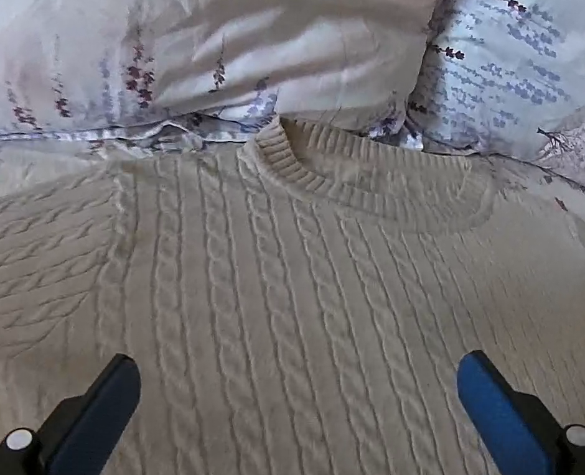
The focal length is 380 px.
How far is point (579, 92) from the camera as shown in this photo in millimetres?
324

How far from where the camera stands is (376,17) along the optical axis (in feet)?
0.900

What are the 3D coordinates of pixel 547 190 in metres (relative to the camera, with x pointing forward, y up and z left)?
(0.397, 0.062, -0.315)

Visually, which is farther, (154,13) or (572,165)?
(572,165)

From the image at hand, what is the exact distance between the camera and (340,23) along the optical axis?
26.5cm

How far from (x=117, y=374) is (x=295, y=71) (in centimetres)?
24.9

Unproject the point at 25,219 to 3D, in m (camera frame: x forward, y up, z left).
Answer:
(0.214, 0.014, 0.182)

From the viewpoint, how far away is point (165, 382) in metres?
0.166

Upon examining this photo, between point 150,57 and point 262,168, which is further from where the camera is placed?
point 262,168

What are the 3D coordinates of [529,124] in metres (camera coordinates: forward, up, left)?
(0.361, 0.131, -0.268)

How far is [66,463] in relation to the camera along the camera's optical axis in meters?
0.061

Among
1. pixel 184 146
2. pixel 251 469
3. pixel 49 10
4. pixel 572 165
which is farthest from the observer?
pixel 572 165

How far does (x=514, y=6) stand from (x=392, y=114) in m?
0.185

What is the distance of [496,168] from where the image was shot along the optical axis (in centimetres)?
40.0

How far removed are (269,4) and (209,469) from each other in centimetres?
28.5

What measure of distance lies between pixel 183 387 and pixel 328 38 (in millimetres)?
259

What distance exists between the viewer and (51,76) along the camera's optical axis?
8.79 inches

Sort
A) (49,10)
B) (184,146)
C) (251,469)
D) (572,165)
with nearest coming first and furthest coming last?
(251,469) < (49,10) < (184,146) < (572,165)

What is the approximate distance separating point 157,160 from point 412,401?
0.775 ft

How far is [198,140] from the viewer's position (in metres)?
0.308

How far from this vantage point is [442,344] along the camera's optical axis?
213 millimetres

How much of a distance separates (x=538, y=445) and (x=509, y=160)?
454 mm

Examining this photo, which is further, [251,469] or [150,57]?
[150,57]
